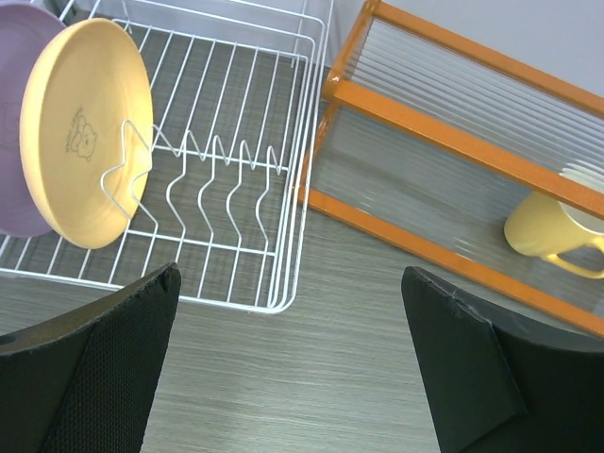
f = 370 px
Operator: which is nearer, the point at (x=481, y=14) or the point at (x=537, y=148)
Robot: point at (x=537, y=148)
Operator: I need the depth offset of the point at (x=92, y=294) relative to the point at (x=82, y=96), please. Give it in centimeters.
Robot: 6.1
Operator: camera to the point at (x=397, y=430) distance pls
Give it in centimeters.
Robot: 37.6
Operator: I want to know how far the shelf seen at (x=444, y=139) is from the camera. Give it in centimeters.
Robot: 33.2
Operator: What's the camera depth reading for the point at (x=265, y=37)? Give it in centimeters.
Robot: 50.9
Operator: More than 21 cm between the camera and the point at (x=215, y=229)?
Robot: yes
Operator: how far the point at (x=397, y=430) from the shelf seen at (x=444, y=139)
Give it in centimeters.
Robot: 29.2
